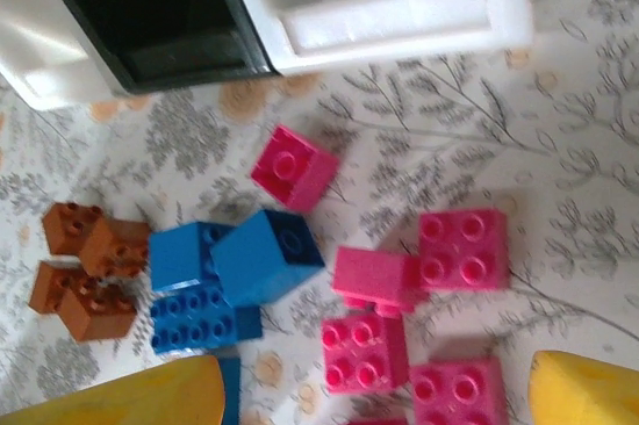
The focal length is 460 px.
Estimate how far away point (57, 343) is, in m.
0.329
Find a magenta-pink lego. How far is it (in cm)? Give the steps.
Location: (458, 395)
Opposite edges: (415, 413), (505, 404)
Size in the image = sqrt((505 - 415)^2 + (413 - 404)^2) = 90 px
True size: about 3.4 cm
Distance from the camera = focal length * true size / size in the image = 460 * 3.4 / 90 = 17.4 cm
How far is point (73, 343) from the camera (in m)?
0.320
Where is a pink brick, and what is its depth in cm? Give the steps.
Location: (464, 242)
Opposite edges: (462, 211), (465, 288)
Size in the image = sqrt((465 - 462)^2 + (288 - 211)^2) = 77 px
True size: about 2.9 cm
Distance from the camera = focal length * true size / size in the image = 460 * 2.9 / 77 = 17.3 cm
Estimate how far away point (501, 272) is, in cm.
17.2
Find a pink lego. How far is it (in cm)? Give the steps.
Location: (365, 354)
Opposite edges: (324, 358), (405, 350)
Size in the image = sqrt((405 - 324)^2 + (358 - 350)^2) = 81 px
True size: about 3.5 cm
Distance from the camera = focal length * true size / size in the image = 460 * 3.5 / 81 = 19.9 cm
